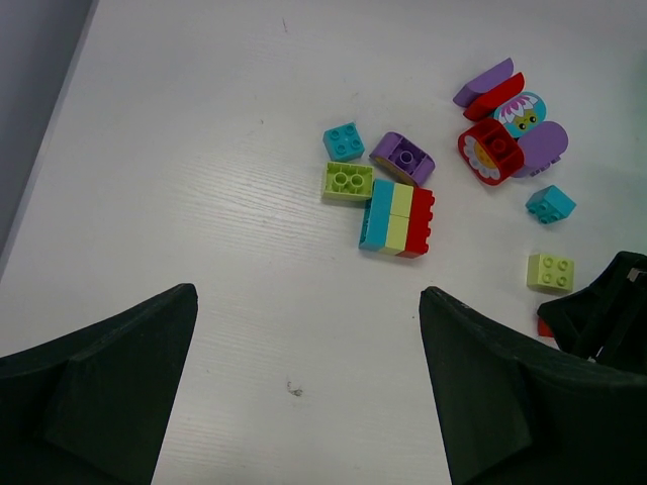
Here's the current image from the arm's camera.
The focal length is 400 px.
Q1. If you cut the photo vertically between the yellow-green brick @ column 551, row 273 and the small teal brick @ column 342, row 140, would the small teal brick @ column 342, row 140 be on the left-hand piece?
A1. yes

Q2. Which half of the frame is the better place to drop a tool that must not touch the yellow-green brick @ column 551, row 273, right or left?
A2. left

